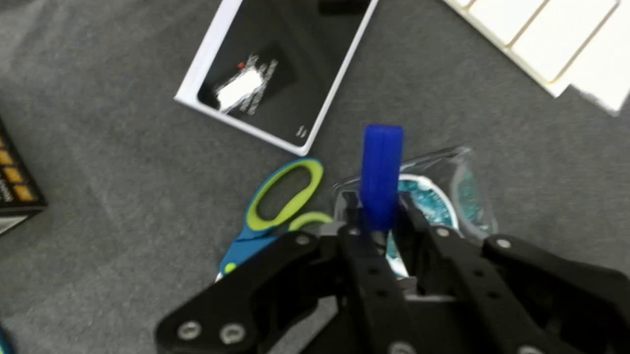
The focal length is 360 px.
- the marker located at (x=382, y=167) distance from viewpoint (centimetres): 16
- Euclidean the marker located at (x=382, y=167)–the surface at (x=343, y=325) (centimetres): 8
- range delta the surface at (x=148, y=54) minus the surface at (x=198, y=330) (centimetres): 23
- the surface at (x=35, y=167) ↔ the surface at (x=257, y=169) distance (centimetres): 19
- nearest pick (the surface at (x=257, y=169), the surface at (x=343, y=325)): surface at (x=343, y=325)
